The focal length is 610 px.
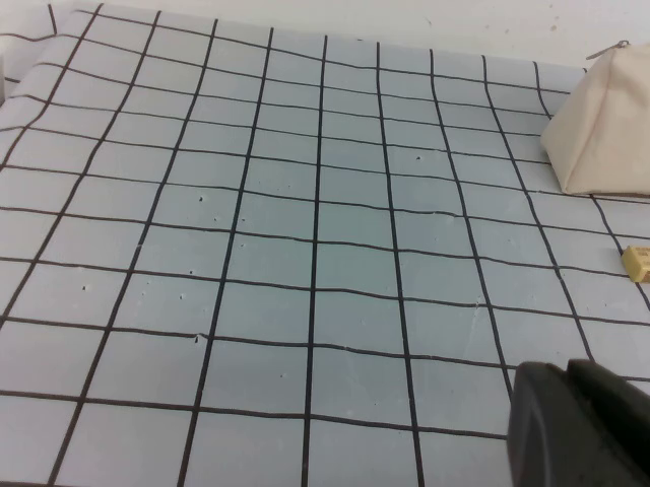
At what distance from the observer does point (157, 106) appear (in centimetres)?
45.6

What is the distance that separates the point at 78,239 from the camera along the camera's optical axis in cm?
34.5

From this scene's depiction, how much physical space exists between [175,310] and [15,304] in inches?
3.02

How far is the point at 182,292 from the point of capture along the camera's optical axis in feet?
1.07

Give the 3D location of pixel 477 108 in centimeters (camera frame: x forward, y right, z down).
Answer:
(52.0, 13.2, -12.1)

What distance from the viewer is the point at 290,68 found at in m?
0.53

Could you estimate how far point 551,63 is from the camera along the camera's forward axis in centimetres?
58.7

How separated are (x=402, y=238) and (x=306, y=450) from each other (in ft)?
0.52

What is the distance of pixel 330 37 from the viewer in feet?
1.85

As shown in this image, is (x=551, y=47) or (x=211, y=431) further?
(x=551, y=47)

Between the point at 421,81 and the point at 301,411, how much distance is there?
1.162ft

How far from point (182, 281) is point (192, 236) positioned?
0.119 ft

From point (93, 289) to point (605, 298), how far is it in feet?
0.95

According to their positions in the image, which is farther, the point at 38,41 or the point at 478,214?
the point at 38,41

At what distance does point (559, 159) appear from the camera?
44.6 cm

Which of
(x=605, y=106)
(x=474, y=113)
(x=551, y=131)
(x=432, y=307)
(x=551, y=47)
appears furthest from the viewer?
(x=551, y=47)

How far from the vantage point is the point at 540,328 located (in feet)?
1.12

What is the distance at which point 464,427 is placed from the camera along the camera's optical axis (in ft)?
0.94

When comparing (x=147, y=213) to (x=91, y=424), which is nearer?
(x=91, y=424)

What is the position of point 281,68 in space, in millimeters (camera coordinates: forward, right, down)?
(523, -33, -156)

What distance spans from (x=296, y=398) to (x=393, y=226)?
5.71 inches

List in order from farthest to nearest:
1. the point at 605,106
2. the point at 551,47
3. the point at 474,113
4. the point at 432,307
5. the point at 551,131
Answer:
the point at 551,47 > the point at 474,113 > the point at 551,131 > the point at 605,106 > the point at 432,307

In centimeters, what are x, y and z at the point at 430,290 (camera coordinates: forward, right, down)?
(35.1, 6.2, 2.2)
